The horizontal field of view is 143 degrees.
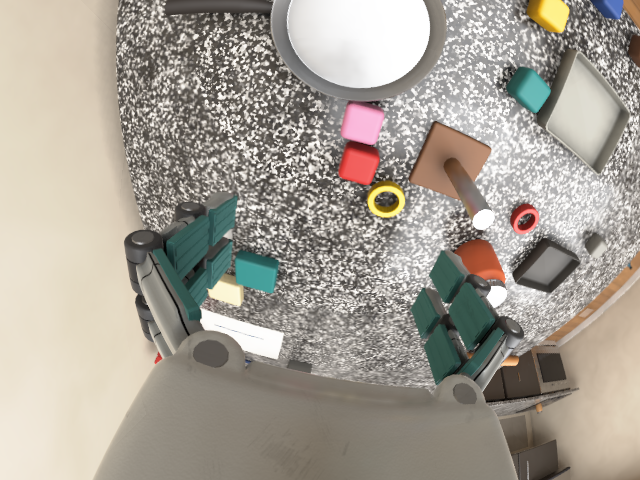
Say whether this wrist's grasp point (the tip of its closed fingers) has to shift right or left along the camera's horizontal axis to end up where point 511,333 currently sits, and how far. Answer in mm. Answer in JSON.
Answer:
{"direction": "right", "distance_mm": 68}

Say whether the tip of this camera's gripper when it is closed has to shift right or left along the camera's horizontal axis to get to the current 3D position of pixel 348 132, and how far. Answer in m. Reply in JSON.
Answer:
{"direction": "right", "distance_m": 0.027}

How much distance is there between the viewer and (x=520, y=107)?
0.250 metres

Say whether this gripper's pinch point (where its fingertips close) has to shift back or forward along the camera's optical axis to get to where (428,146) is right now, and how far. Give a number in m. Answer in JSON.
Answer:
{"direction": "forward", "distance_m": 0.165}

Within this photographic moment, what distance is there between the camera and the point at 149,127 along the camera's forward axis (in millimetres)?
350

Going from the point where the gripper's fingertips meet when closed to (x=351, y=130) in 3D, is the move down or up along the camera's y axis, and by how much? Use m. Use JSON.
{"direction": "up", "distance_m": 0.144}

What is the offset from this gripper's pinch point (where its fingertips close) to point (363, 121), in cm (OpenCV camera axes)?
(4.4, -15.2, 13.4)

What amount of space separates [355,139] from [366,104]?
4.8 cm

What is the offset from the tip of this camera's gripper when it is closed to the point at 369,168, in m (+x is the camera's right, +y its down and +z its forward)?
(0.057, -0.104, 0.175)

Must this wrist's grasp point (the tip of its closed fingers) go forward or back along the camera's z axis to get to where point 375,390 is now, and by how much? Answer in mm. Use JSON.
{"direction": "back", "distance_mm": 96}

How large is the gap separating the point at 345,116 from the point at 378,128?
0.043 m

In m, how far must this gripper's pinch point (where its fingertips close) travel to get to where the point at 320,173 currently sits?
0.258

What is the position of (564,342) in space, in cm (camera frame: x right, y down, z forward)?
(365.6, 153.3, 237.3)

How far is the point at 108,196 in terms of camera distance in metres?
0.422

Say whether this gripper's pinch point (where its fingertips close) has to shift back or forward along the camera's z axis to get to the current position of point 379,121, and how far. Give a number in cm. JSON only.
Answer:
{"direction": "forward", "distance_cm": 13.2}

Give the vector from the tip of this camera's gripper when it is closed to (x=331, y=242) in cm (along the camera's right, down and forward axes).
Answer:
(1.3, -0.6, 32.5)

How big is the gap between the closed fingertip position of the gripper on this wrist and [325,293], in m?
0.448

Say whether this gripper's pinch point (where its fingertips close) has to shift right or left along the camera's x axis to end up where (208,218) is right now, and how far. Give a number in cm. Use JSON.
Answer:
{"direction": "left", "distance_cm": 5.6}

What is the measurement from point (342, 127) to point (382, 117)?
0.051 metres

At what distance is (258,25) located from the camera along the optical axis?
0.240 meters
